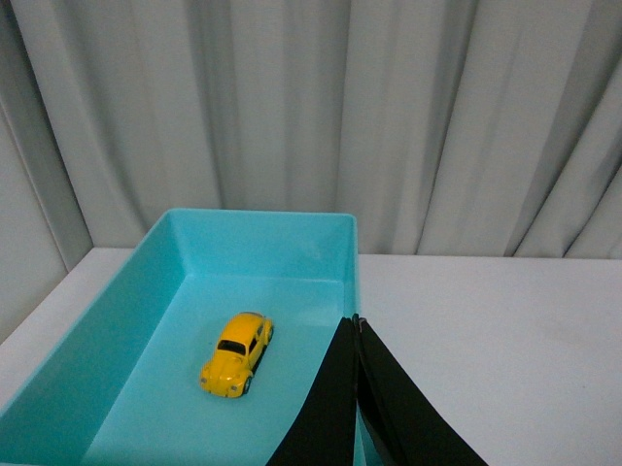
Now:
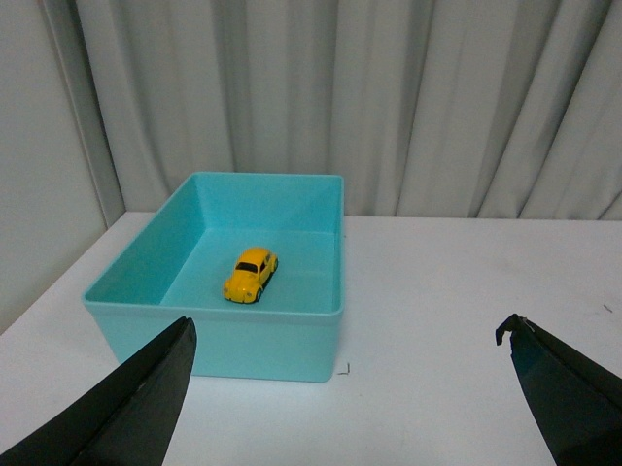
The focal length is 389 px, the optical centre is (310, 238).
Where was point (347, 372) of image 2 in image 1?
hidden
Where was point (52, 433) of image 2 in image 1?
on the gripper
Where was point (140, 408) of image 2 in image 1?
on the gripper
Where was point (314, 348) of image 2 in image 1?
hidden
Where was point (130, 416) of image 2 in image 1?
on the gripper
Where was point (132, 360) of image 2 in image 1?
on the gripper
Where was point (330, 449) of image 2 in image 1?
out of view
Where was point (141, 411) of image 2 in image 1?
on the gripper
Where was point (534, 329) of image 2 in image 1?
on the gripper
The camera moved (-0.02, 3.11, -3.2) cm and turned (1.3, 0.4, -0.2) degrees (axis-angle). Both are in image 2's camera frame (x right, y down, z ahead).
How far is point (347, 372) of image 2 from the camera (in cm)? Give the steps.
In image 1: hidden, so can't triangulate
Estimated depth ≈ 40.5 cm
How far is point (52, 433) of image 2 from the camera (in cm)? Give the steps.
In image 1: it moves with the camera, so can't triangulate
Estimated depth ≈ 6.2 cm
